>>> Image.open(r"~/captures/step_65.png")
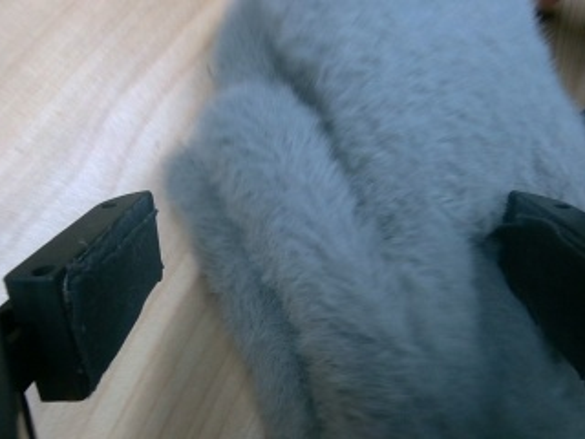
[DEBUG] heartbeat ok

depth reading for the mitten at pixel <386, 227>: 86 millimetres
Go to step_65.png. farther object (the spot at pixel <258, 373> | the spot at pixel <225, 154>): The spot at pixel <258, 373>
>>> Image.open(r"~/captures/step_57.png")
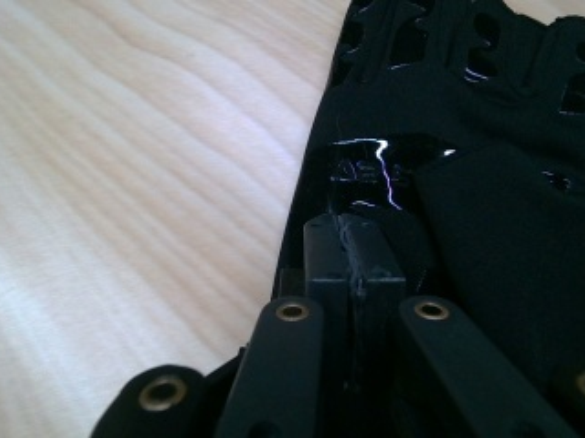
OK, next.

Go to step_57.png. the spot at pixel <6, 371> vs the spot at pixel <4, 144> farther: The spot at pixel <4, 144>
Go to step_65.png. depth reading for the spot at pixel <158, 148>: 138 millimetres
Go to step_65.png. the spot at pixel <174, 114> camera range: 144 millimetres
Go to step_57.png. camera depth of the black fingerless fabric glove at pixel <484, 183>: 110 millimetres
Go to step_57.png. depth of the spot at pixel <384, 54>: 138 millimetres
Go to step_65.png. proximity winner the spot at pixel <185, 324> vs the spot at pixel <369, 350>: The spot at pixel <369, 350>
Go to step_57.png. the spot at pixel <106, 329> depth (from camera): 112 millimetres
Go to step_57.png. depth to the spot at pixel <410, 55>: 137 millimetres
